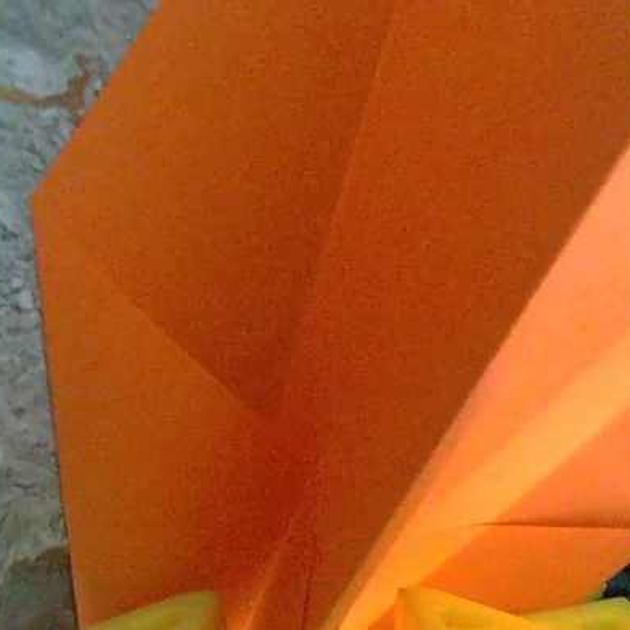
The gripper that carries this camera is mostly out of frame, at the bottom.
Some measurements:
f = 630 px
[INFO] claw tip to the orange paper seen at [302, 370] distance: 38 millimeters
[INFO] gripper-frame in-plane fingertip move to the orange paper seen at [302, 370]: 1 millimeter left and 37 millimeters up
